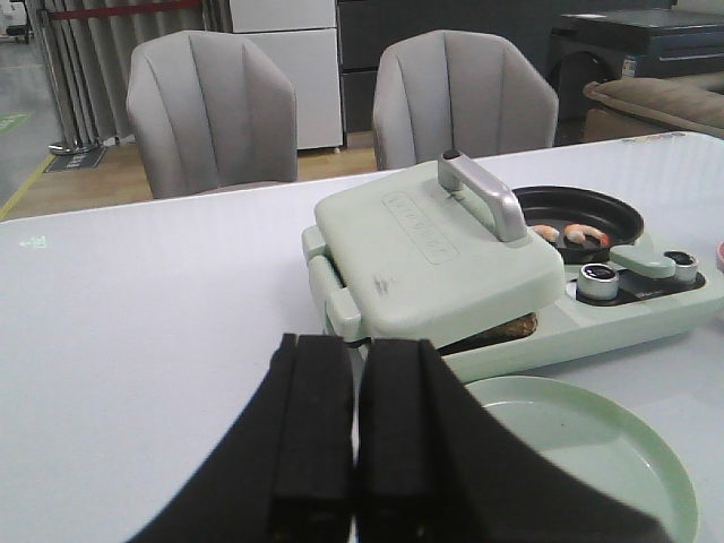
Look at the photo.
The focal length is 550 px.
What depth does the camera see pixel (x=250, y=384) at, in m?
About 0.502m.
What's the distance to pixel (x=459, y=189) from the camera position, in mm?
The camera is 554mm from pixel (x=459, y=189).
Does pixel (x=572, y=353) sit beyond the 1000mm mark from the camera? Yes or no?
No.
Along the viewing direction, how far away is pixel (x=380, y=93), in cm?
Around 137.3cm.
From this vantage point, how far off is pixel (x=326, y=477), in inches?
Maybe 3.0in.
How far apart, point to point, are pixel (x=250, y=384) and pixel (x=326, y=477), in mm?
Around 447mm.
